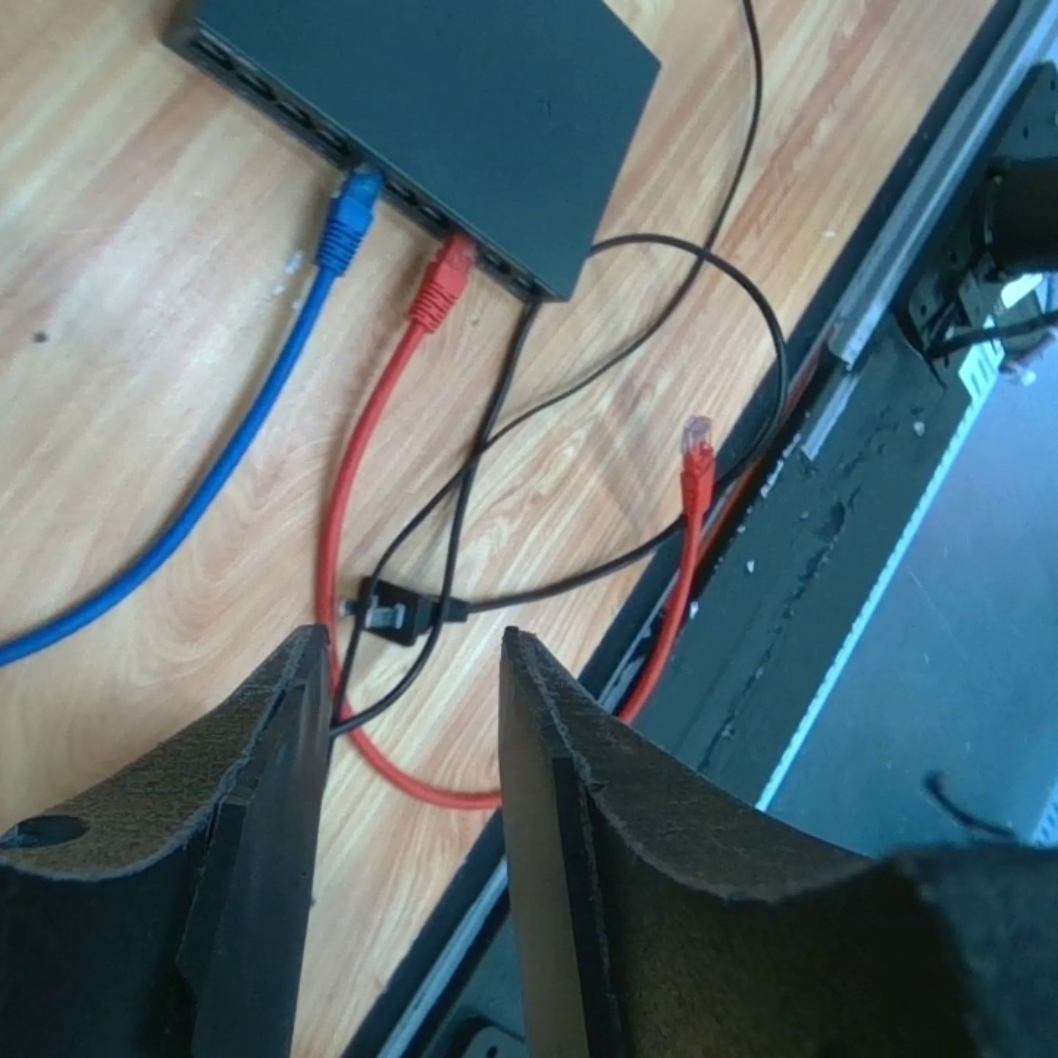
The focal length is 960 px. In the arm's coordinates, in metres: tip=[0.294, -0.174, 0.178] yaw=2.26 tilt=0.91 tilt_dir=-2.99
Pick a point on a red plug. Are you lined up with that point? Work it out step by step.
Red plug: pixel (440, 282)
Going straight down, the gripper lands at: (110, 538)
Offset right in the picture ~ 0.110 m
Offset up in the picture ~ 0.083 m
Picture right, in the arm's axes = (cos(yaw), sin(yaw)) = (cos(2.26), sin(2.26)) = (-0.636, 0.772)
Picture up, in the arm's axes = (-sin(yaw), cos(yaw)) = (-0.772, -0.636)
Move = offset right * picture right + offset up * picture up = 0.110 * (-0.636, 0.772) + 0.083 * (-0.772, -0.636) = (-0.134, 0.032) m
Goal = tip + move = (0.294, -0.174) + (-0.134, 0.032) = (0.160, -0.142) m
Length of the move = sqrt((-0.134)**2 + 0.032**2) = 0.138 m
Lined up (within 0.02 m)? 0.138 >= 0.02, so no
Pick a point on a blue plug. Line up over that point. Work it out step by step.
Blue plug: pixel (351, 221)
Going straight down, the gripper lands at: (110, 538)
Offset right in the picture ~ 0.074 m
Offset up in the picture ~ 0.100 m
Picture right, in the arm's axes = (cos(yaw), sin(yaw)) = (cos(2.26), sin(2.26)) = (-0.636, 0.772)
Picture up, in the arm's axes = (-sin(yaw), cos(yaw)) = (-0.772, -0.636)
Move = offset right * picture right + offset up * picture up = 0.074 * (-0.636, 0.772) + 0.100 * (-0.772, -0.636) = (-0.124, -0.006) m
Goal = tip + move = (0.294, -0.174) + (-0.124, -0.006) = (0.170, -0.180) m
Length of the move = sqrt((-0.124)**2 + (-0.006)**2) = 0.124 m
Lined up before moving (within 0.02 m)? 0.124 >= 0.02, so no
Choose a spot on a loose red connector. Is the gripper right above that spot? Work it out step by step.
Loose red connector: pixel (695, 459)
Going straight down, the gripper lands at: (110, 538)
Offset right in the picture ~ 0.219 m
Offset up in the picture ~ 0.022 m
Picture right, in the arm's axes = (cos(yaw), sin(yaw)) = (cos(2.26), sin(2.26)) = (-0.636, 0.772)
Picture up, in the arm's axes = (-sin(yaw), cos(yaw)) = (-0.772, -0.636)
Move = offset right * picture right + offset up * picture up = 0.219 * (-0.636, 0.772) + 0.022 * (-0.772, -0.636) = (-0.156, 0.155) m
Goal = tip + move = (0.294, -0.174) + (-0.156, 0.155) = (0.138, -0.019) m
Length of the move = sqrt((-0.156)**2 + 0.155**2) = 0.220 m
Lined up (within 0.02 m)? 0.220 >= 0.02, so no
